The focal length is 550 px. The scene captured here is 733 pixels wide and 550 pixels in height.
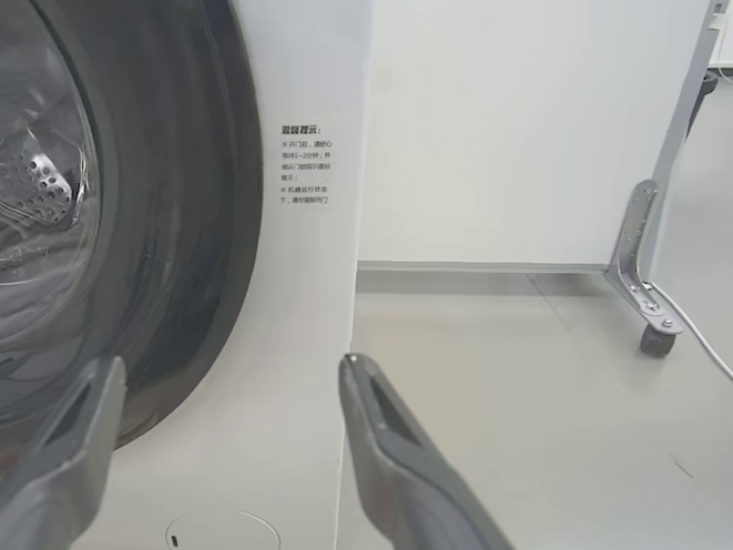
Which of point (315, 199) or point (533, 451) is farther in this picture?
point (533, 451)

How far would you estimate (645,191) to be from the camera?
1095 mm

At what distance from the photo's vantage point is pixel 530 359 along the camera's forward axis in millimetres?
1024

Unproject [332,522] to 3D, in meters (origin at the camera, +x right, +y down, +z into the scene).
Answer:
(-0.031, 0.246, 0.522)

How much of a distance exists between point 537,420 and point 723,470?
233 millimetres

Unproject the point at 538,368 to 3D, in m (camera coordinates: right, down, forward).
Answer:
(0.289, 0.163, 0.999)

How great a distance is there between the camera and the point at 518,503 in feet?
2.358

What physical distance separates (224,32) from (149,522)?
44.4 cm

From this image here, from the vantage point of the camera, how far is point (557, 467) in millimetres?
784

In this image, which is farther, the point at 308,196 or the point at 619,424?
the point at 619,424

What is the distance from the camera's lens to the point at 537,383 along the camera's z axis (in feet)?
3.137

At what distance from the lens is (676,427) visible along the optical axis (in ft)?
2.854

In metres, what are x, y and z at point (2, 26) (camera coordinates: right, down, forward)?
(-0.215, -0.151, 0.310)

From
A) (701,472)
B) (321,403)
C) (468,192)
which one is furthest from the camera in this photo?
(468,192)

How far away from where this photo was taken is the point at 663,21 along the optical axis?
96.4cm

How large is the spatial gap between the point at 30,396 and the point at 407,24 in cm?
81.2

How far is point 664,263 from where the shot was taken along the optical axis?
135.9 centimetres

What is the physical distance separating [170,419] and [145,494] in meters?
0.104

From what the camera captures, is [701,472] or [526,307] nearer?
[701,472]

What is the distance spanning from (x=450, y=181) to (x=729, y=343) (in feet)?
1.834

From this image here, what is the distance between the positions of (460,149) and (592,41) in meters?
0.237

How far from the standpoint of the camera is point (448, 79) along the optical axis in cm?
99.0

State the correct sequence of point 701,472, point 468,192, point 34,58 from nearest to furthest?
point 34,58 < point 701,472 < point 468,192
